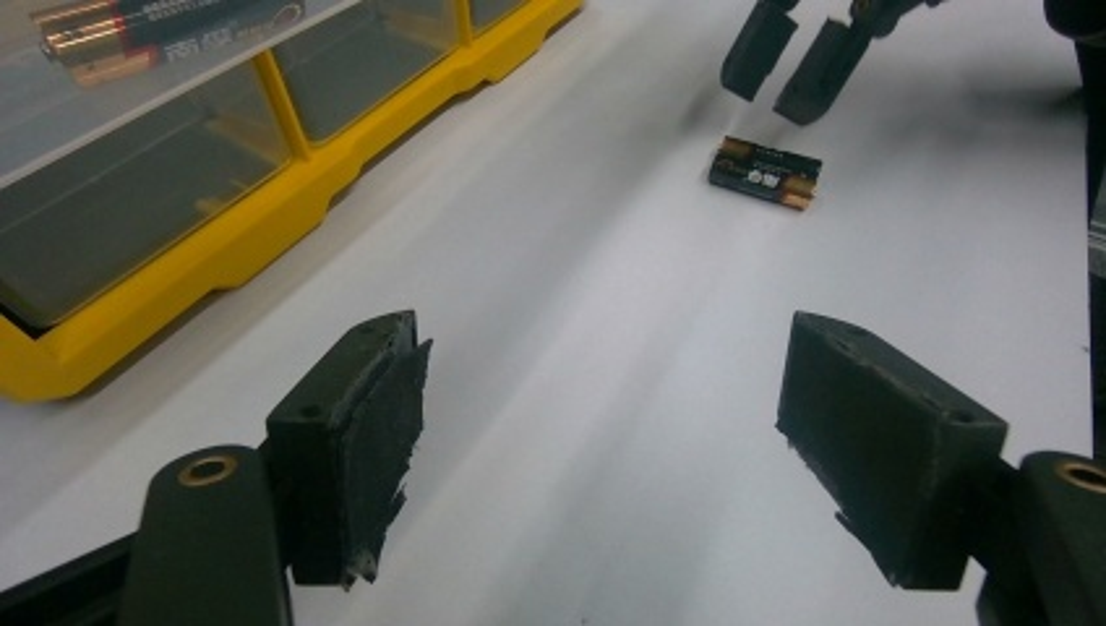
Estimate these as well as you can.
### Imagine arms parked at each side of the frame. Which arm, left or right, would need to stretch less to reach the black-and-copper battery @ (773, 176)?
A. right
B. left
A. right

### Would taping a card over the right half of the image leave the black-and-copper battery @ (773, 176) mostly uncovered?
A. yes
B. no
B. no

